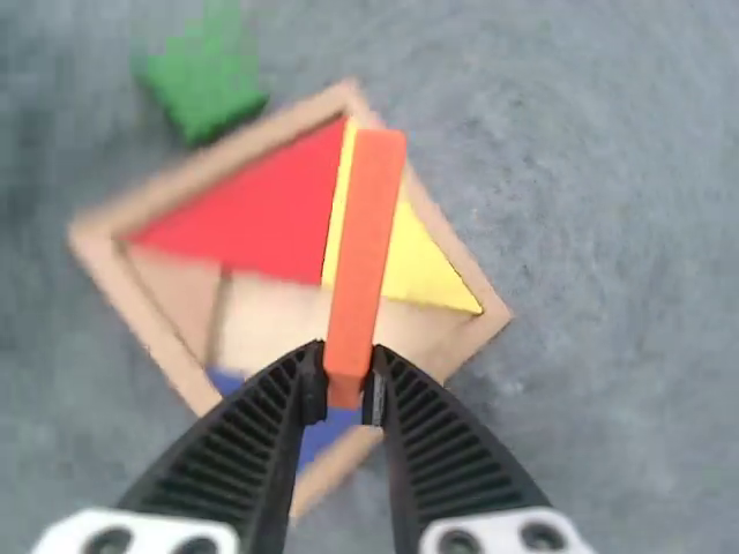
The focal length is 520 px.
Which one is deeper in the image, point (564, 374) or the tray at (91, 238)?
point (564, 374)
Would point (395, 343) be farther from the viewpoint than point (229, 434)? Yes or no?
Yes
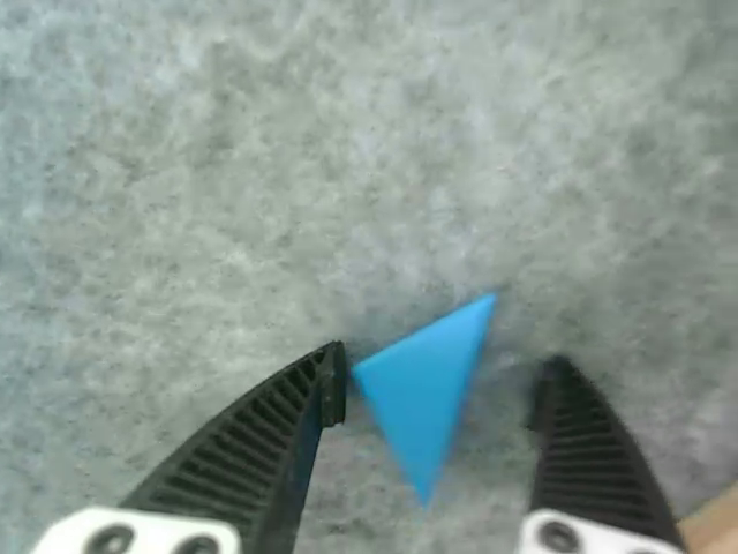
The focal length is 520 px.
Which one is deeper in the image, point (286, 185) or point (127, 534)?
point (286, 185)
